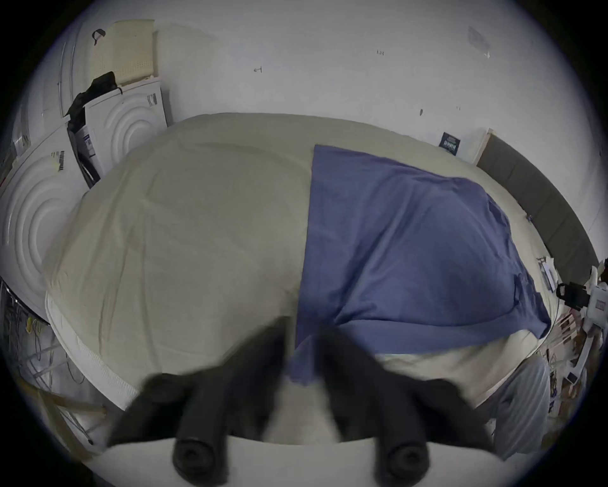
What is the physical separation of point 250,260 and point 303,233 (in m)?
0.079

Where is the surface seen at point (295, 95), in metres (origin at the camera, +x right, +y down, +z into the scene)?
(-0.051, -0.818, 0.764)

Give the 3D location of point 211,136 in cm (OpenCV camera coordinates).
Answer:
(-31.1, -36.2, 47.9)

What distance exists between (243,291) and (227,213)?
0.125 m

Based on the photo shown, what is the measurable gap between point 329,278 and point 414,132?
1.192m

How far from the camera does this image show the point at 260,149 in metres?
0.394

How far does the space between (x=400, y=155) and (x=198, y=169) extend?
591 millimetres

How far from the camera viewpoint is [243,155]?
36.8 centimetres

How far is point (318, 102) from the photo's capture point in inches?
31.27

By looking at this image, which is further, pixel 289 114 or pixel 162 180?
pixel 289 114

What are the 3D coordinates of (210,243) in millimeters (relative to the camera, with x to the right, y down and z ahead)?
(-122, -1, 212)

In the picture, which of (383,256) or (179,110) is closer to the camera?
(383,256)

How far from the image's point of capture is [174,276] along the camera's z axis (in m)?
0.178

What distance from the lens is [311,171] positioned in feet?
1.107

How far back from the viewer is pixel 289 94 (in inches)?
29.95

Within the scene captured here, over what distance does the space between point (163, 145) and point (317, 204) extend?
25.46 inches

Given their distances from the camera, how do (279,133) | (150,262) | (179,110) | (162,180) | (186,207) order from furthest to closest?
(179,110) → (279,133) → (162,180) → (186,207) → (150,262)

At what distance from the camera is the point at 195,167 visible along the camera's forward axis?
0.332 metres

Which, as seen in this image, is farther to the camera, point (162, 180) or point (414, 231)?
point (162, 180)

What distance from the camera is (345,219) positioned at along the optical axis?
0.259m

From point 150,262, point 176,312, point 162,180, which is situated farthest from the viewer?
point 162,180

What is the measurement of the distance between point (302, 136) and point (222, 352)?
0.559m

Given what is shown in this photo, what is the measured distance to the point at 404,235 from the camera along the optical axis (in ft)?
0.823
